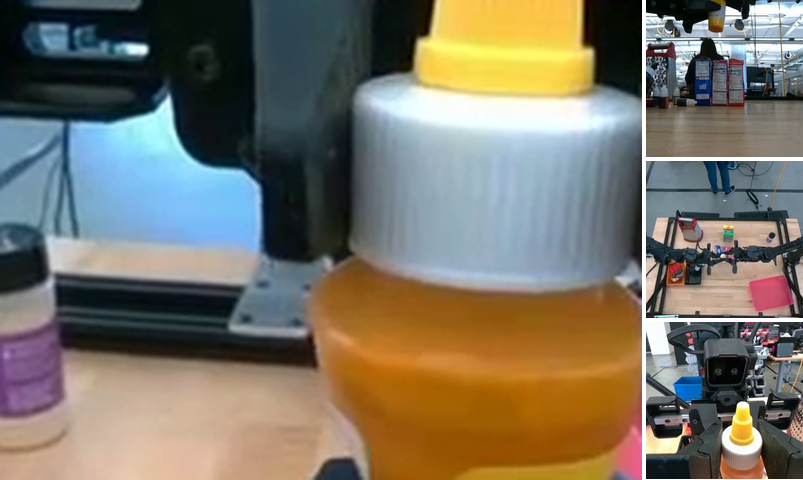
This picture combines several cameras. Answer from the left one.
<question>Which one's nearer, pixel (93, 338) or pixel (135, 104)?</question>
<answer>pixel (135, 104)</answer>
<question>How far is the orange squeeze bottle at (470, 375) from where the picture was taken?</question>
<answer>approx. 3.0 inches</answer>
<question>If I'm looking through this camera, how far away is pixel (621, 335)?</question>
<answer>approx. 3.1 inches</answer>
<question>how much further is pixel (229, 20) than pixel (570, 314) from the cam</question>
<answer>approx. 2.3 inches</answer>
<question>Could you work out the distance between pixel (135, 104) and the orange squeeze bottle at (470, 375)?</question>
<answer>approx. 3.8 inches</answer>
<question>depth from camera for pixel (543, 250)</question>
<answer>approx. 3.0 inches</answer>
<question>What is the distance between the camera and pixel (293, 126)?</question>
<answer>approx. 2.9 inches</answer>
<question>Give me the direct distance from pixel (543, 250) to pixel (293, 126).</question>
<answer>approx. 0.8 inches</answer>
